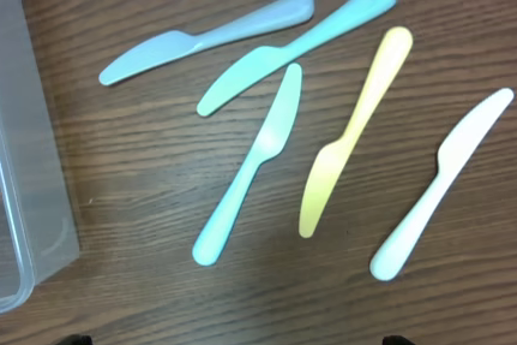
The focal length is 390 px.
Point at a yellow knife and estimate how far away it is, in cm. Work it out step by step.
Position in the image: (330, 162)
Endpoints: (298, 226), (403, 27)
Span in pixels = √((403 - 298)² + (226 - 27)²) = 225 px
True span ≈ 16.9 cm
Depth = focal length · true span / span in pixels = 390 · 16.9 / 225 = 29.3 cm
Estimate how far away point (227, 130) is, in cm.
31.1
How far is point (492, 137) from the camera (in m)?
0.298
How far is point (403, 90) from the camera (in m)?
0.299
